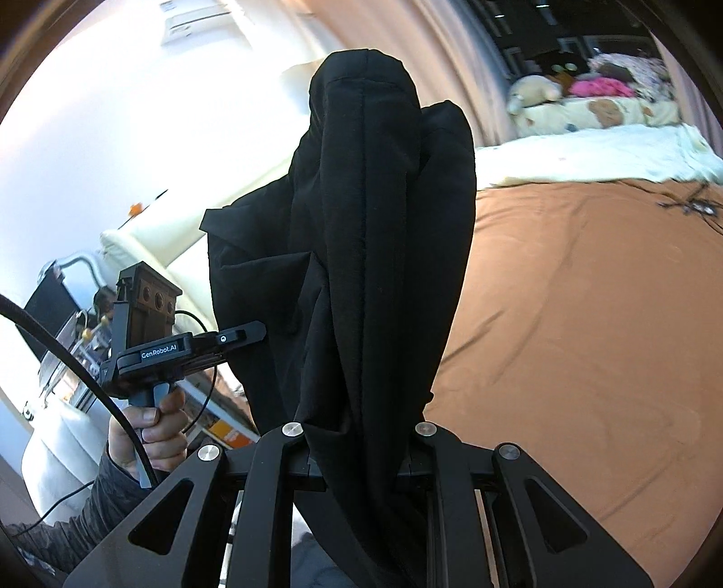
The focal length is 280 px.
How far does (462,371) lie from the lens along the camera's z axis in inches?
22.49

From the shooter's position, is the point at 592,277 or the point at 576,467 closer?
the point at 576,467

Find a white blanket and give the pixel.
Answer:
[588, 154]

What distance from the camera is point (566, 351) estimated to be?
1.483 feet

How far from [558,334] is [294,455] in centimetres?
60.5

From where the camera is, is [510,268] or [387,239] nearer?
[387,239]

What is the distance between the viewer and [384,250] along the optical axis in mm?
70

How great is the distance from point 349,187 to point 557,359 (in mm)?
561

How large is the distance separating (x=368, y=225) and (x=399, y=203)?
0.01m

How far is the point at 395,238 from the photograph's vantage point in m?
0.07

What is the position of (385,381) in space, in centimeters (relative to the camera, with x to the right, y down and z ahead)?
(0.7, 1.8, 7.3)

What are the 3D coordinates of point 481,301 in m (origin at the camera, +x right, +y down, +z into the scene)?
(0.321, -0.029, 0.698)

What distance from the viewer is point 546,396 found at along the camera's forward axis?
1.365 ft

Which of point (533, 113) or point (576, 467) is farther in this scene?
point (533, 113)

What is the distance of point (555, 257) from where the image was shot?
0.66 m

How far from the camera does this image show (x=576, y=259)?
604 millimetres

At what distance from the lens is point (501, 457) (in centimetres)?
6.2

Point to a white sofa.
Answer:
(149, 244)

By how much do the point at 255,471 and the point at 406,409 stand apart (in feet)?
0.15
